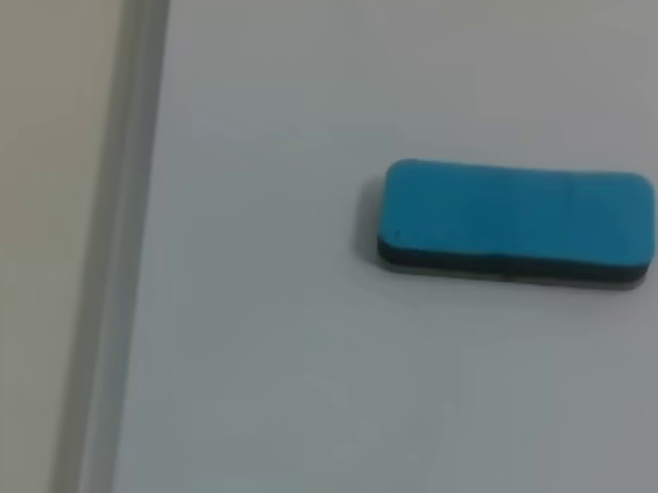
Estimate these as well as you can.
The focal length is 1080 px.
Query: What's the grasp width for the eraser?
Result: 1.7 in.
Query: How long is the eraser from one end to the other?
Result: 4.0 in.
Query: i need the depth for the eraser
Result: 16.0 in.
